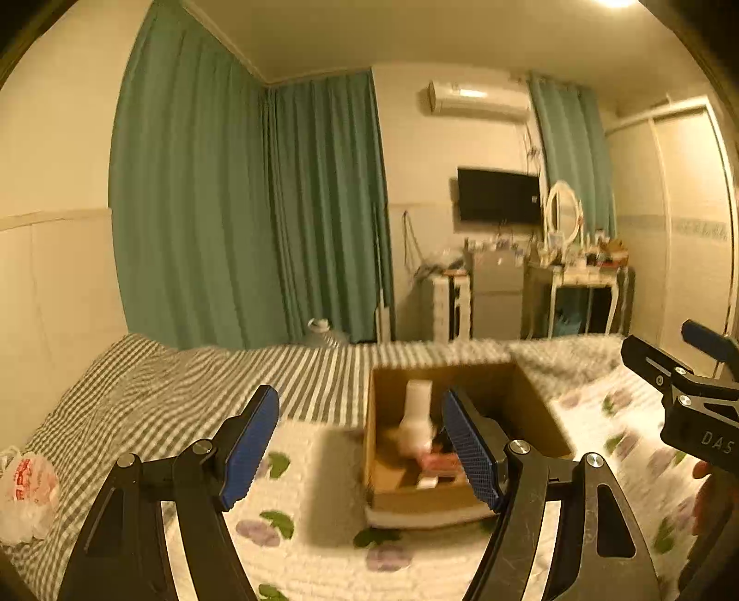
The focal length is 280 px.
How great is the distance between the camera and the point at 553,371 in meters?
0.454

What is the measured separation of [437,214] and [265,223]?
4.416ft

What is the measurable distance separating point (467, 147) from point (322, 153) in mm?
1203

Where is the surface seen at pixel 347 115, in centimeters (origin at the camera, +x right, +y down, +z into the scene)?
(-9.0, -168.6, 196.2)

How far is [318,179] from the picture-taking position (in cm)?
212.8

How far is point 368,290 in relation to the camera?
233.3 centimetres

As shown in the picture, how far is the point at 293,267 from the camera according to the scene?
2.326 meters

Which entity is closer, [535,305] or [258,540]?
[258,540]

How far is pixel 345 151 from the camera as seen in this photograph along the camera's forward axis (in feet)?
6.737

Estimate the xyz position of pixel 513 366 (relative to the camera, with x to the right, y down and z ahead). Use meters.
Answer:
(0.225, 0.073, 0.364)

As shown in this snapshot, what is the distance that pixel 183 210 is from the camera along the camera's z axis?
1.104 meters

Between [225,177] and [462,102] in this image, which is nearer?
[225,177]

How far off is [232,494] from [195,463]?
1.4 centimetres

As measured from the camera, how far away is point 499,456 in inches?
2.62

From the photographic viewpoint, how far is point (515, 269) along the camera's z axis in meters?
1.766

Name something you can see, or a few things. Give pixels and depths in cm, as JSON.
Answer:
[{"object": "cardboard box", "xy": [462, 499], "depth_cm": 20.9}, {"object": "bed", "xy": [185, 384], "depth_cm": 49.9}, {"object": "white bottle", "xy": [417, 423], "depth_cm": 34.1}]

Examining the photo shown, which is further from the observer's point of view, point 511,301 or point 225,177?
point 511,301

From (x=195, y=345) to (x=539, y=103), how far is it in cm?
319.5
